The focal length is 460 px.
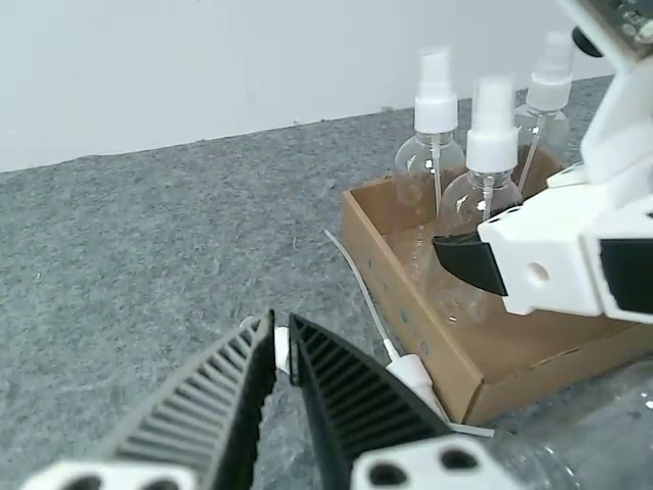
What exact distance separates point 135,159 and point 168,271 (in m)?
0.12

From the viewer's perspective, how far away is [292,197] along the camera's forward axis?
331 mm

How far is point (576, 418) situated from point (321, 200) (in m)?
0.20

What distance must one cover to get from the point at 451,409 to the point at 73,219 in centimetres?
26.0

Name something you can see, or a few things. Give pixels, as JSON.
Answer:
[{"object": "clear bottle", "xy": [587, 449]}]

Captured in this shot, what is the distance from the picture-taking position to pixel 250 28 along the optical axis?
1.235ft

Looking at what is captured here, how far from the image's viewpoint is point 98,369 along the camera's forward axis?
22.5 cm

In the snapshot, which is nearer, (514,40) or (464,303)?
(464,303)

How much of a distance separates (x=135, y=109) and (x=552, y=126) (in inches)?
12.32

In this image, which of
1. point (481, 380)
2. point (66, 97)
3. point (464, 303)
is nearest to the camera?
point (481, 380)

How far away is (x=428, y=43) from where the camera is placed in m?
0.41

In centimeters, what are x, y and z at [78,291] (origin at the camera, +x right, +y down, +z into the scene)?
(-13.4, 2.8, 26.1)

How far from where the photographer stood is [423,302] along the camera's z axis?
0.706 ft

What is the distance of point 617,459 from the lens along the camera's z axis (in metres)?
0.21

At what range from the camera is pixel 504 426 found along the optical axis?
0.718 feet

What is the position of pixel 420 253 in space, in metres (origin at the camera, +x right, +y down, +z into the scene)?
(0.064, 0.007, 0.285)

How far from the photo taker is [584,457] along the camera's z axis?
8.29 inches
